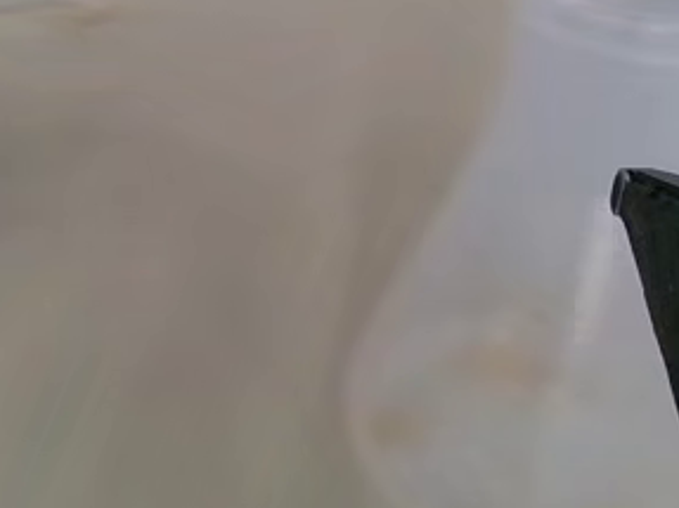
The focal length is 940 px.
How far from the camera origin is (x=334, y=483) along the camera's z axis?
9.08 inches

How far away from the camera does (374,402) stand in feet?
0.819

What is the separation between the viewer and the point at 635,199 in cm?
10.2

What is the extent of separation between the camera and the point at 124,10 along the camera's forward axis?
0.441 meters

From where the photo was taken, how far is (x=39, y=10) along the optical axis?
43.1cm
